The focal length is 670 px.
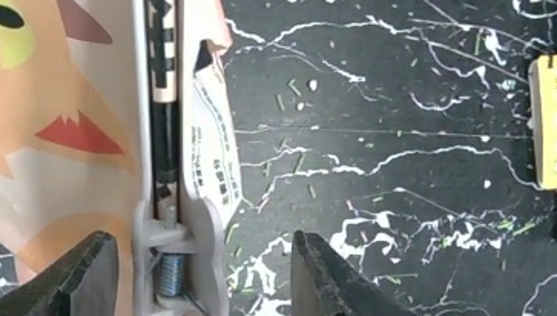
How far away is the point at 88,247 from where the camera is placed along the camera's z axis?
0.13 metres

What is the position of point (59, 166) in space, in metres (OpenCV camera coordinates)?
(-0.067, 0.003, 0.198)

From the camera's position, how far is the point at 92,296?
0.12m

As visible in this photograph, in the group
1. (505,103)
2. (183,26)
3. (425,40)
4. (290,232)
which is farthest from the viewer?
(505,103)

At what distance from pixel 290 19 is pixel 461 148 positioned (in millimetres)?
128

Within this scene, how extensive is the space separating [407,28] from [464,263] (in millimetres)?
140

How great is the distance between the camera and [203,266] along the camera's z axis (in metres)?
0.16

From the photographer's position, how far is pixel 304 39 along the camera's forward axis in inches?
13.78

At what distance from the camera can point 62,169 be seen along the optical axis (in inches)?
7.81

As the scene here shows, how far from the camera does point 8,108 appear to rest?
0.20m

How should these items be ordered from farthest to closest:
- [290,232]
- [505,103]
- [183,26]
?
[505,103], [290,232], [183,26]

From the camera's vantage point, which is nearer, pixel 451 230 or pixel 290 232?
pixel 290 232

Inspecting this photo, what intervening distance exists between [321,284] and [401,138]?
0.28 meters

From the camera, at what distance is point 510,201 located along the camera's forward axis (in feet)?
1.34

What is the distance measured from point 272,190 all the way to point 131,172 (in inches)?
6.18

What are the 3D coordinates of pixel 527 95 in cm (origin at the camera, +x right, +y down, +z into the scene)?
(14.9, -3.7, 41.1)

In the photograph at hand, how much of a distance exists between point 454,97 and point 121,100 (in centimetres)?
24.9

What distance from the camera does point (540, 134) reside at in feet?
1.33

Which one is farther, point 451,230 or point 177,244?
point 451,230

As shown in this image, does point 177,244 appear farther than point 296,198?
No

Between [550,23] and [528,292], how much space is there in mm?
165

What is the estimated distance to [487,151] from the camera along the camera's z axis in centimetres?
40.1

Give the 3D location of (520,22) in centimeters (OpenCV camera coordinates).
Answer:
(14.4, -8.1, 40.8)
